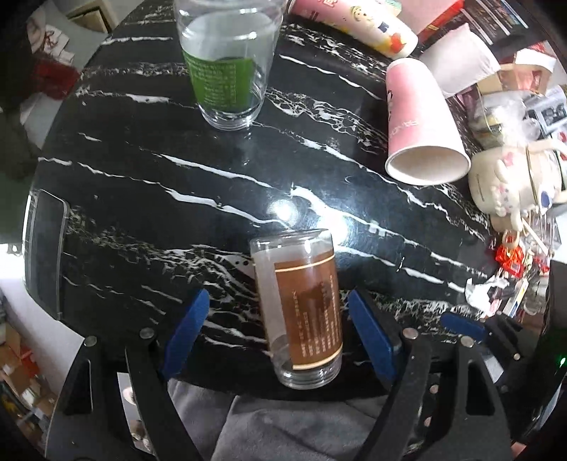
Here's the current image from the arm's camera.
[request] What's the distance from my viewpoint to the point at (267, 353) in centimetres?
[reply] 19.5
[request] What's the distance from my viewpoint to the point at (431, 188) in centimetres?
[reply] 23.2
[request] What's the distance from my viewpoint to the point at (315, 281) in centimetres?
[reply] 13.6
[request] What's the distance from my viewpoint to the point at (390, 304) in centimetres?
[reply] 21.9
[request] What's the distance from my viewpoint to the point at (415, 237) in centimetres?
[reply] 22.6
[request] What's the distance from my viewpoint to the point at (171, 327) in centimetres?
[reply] 8.0
